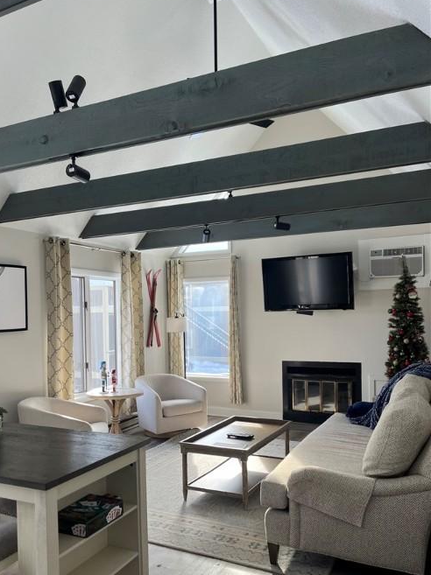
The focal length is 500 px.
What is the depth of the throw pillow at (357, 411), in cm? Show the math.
Edges: (346, 412), (372, 406)
Real size ≈ 26.8 cm
Apparent size = sqrt((372 - 346)^2 + (412 - 406)^2) = 27 px
Depth = focal length * real size / apparent size = 500 * 26.8 / 27 = 496.3 cm
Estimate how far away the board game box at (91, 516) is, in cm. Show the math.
Edges: (58, 531), (120, 498)
Real size ≈ 31.8 cm
Apparent size = sqrt((120 - 58)^2 + (531 - 498)^2) = 70 px
Depth = focal length * real size / apparent size = 500 * 31.8 / 70 = 227.1 cm
